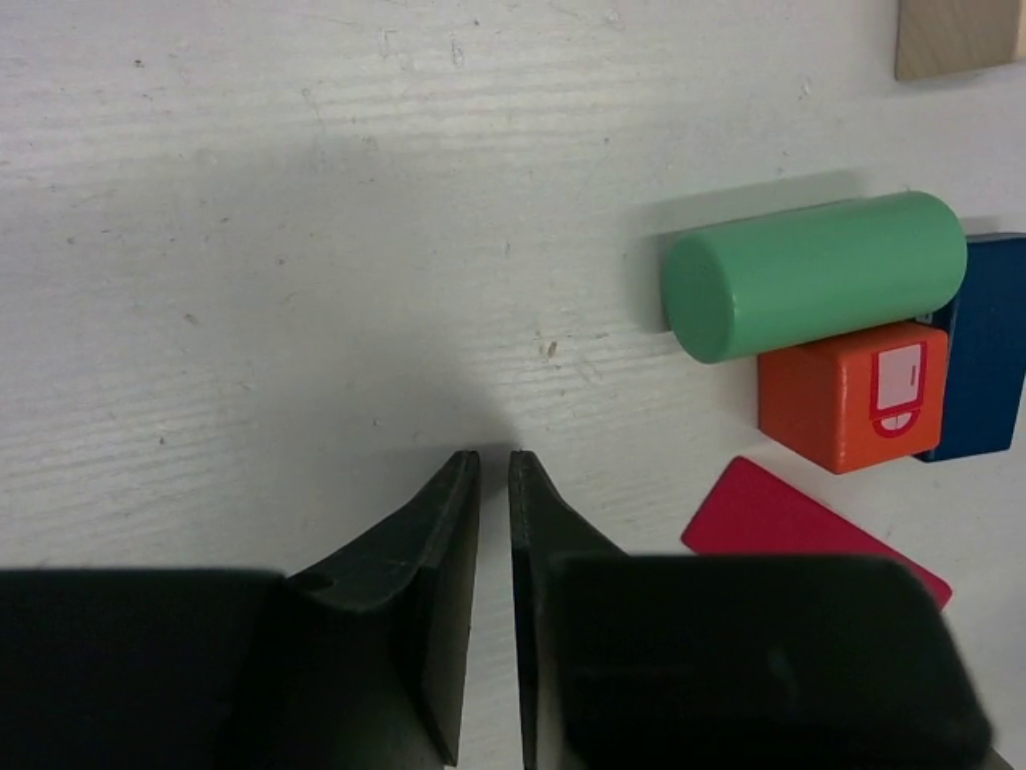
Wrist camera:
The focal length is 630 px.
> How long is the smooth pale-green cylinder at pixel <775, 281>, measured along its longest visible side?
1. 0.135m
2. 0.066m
2.
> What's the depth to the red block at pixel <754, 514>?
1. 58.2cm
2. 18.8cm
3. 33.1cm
2.
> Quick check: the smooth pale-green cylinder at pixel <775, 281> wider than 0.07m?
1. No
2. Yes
1.
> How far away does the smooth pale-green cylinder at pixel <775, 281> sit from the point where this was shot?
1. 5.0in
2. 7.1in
1.
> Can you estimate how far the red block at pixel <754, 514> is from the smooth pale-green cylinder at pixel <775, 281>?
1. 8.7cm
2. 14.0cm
1.
